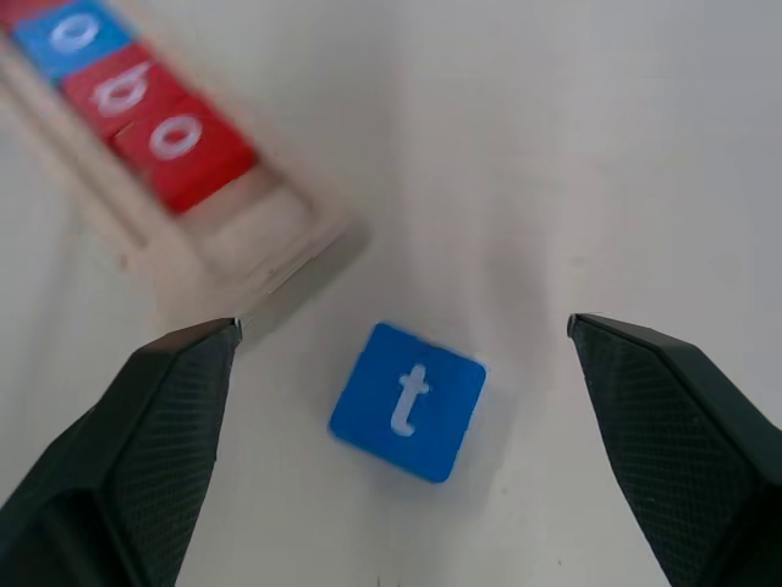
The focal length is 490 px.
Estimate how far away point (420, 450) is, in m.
0.113
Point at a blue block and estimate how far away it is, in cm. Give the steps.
Position in the image: (408, 400)
Edges: (350, 377), (467, 427)
Apparent size = sqrt((467 - 350)^2 + (427 - 377)^2) = 127 px
Real size ≈ 3.1 cm
Depth = focal length * real size / apparent size = 490 * 3.1 / 127 = 12.0 cm
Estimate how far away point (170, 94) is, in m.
0.157
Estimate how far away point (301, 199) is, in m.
0.146
